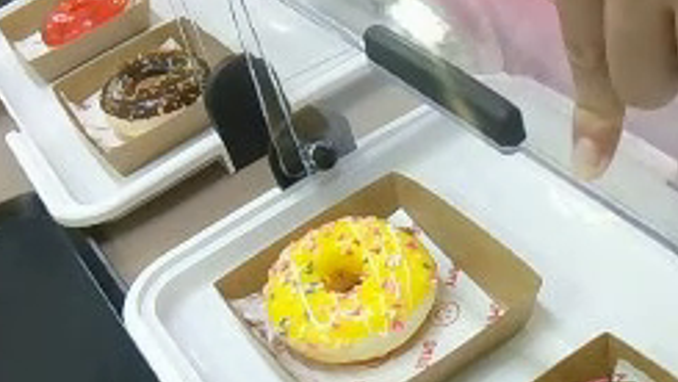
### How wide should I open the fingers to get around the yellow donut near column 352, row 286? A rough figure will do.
~92 mm

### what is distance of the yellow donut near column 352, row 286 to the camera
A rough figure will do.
~540 mm

